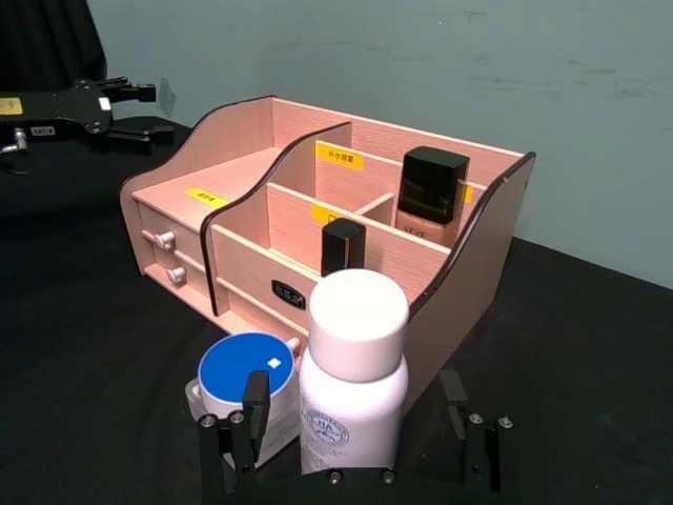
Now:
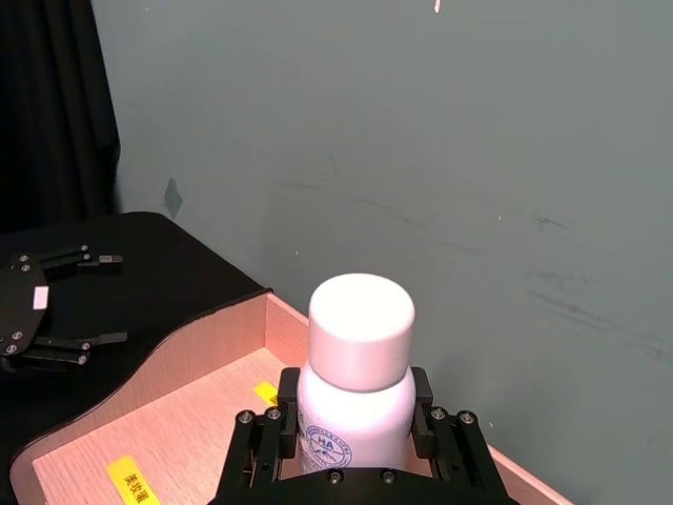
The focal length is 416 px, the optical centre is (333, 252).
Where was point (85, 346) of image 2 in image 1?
[146, 132]
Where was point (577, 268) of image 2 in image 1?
[497, 46]
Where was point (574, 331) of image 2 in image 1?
[500, 98]
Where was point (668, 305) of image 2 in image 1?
[556, 53]
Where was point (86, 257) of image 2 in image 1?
[127, 84]
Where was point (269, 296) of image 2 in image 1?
[274, 99]
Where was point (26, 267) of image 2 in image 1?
[87, 87]
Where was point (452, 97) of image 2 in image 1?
out of view
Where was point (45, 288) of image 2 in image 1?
[106, 99]
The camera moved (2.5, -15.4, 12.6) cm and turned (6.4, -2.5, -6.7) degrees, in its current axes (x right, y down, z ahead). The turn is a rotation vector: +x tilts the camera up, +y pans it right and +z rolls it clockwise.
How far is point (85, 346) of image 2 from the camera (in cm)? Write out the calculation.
Match in image 1: (146, 132)
Lens distortion: small
With the camera's turn undone = (146, 132) rotated by (-6.4, 2.5, 6.7) degrees = (184, 164)
Disparity in y = 164 - 346 = -182 px
Pixels from centre = 164 - 252 = -88 px
Depth = (focal length * move down - pixels from centre * move ahead) / disparity = (416 * (-15.4) - (-88) * 12.6) / (-182) = (-6406.4 - (-1108.8)) / (-182) = -5297.6 / (-182) = 29.1 cm
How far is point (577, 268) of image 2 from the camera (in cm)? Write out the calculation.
Match in image 1: (497, 46)
Lens distortion: small
With the camera's turn undone = (497, 46) rotated by (-6.4, 2.5, 6.7) degrees = (530, 118)
Disparity in y = 118 - 268 = -150 px
Pixels from centre = 118 - 252 = -134 px
Depth = (focal length * move down - pixels from centre * move ahead) / disparity = (416 * (-15.4) - (-134) * 12.6) / (-150) = (-6406.4 - (-1688.4)) / (-150) = -4718 / (-150) = 31.5 cm
